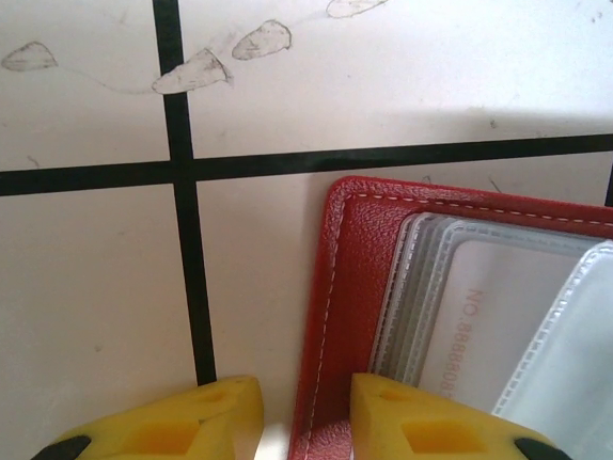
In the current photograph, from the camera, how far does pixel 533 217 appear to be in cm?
8.7

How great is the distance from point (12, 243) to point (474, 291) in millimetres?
84

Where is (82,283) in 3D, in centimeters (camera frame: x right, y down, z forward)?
(-4.0, 0.9, 7.4)

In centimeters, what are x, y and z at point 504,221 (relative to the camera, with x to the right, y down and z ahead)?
(4.0, -0.2, 8.7)

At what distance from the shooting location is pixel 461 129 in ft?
0.286

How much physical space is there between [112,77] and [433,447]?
0.081 metres

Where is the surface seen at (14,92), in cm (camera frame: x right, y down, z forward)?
(-4.5, -2.1, 6.3)

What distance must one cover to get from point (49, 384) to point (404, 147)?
8.2 cm

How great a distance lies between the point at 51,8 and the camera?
0.062m

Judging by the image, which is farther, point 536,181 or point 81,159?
point 536,181

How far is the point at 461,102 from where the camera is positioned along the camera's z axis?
0.281 feet

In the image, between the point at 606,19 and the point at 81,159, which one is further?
the point at 606,19

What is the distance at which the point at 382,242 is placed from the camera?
0.277ft

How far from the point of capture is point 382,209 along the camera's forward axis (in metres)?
0.083

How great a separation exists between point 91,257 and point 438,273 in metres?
0.065

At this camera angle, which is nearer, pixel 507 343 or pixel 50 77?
pixel 50 77

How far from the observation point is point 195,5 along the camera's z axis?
6.7 cm

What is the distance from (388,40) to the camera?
78mm

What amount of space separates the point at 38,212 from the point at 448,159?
0.077 m

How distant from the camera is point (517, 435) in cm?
6.3
